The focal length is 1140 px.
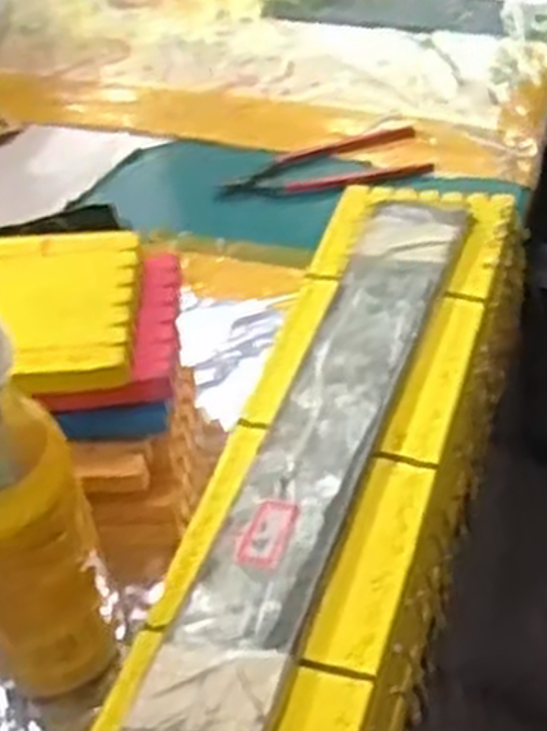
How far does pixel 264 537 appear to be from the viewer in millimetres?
386

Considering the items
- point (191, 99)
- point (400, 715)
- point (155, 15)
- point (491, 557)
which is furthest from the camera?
point (491, 557)

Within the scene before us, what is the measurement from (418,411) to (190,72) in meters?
0.40

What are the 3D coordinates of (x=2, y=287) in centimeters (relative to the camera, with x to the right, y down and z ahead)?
(-10.6, -3.0, 47.2)

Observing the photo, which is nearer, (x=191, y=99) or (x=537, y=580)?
(x=191, y=99)

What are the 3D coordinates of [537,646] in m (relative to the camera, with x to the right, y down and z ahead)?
(0.277, 0.297, 1.170)

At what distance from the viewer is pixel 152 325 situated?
0.47 m

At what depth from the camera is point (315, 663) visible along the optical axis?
0.35 metres

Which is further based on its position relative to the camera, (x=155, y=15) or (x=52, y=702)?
(x=155, y=15)

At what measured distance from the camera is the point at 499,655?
1.16m

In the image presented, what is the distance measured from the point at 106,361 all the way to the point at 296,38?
1.340ft

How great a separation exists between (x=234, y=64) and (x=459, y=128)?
16.3cm

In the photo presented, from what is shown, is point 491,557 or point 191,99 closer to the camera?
point 191,99

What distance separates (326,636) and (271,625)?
0.058 feet

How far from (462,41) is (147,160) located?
233 millimetres

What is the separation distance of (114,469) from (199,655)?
11.5 centimetres

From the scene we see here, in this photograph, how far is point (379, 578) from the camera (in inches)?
14.75

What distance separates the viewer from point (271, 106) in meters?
0.72

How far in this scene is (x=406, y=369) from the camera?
1.451ft

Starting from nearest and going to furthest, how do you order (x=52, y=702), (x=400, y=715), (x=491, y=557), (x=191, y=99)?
(x=400, y=715) < (x=52, y=702) < (x=191, y=99) < (x=491, y=557)

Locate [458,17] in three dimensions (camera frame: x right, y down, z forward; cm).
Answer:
(12.8, -23.9, 78.8)

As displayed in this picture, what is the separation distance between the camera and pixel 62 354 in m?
0.44

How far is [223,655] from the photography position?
1.157ft
